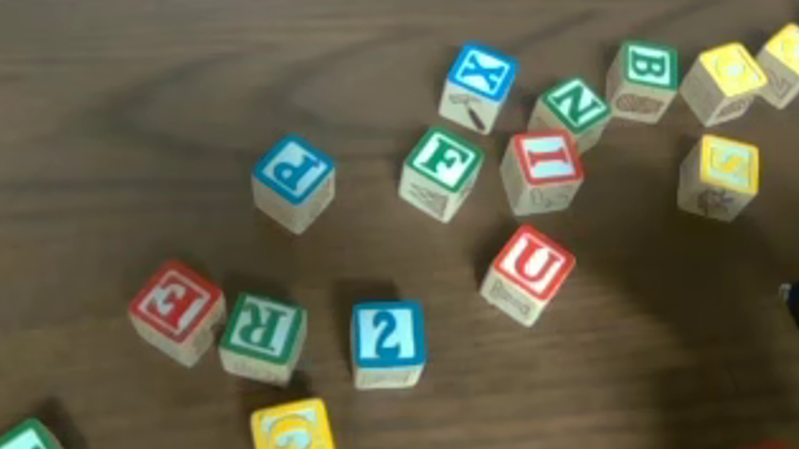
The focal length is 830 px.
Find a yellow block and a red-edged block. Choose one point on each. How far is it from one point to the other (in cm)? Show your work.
Yellow block: at (295, 445), depth ≈ 32.9 cm
Red-edged block: at (176, 310), depth ≈ 35.0 cm
Offset in the image plane ≈ 7.4 cm
Depth offset = 35.0 - 32.9 = 2.1 cm
Straight-line distance = √(offset in the image plane² + depth offset²) = √(7.4² + 2.1²) = 7.7 cm
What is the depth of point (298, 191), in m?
0.383
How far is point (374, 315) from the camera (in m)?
0.358
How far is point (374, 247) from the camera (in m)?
0.408
